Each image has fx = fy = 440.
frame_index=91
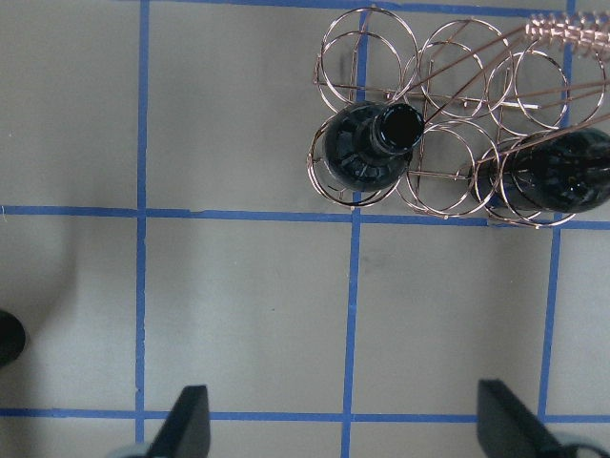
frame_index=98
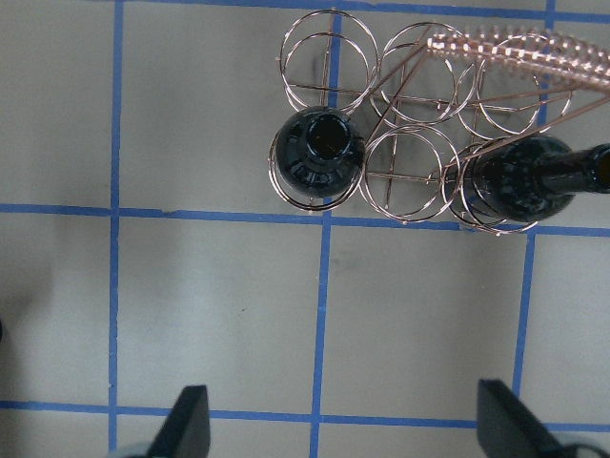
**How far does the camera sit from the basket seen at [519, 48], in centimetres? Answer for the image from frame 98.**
18.2 centimeters

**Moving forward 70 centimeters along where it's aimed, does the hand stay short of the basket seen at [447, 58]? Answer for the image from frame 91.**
no

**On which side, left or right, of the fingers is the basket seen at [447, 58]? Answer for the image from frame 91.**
right

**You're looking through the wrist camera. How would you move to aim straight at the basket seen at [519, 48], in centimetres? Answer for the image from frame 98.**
right by 7.6 centimeters, up by 13.1 centimeters

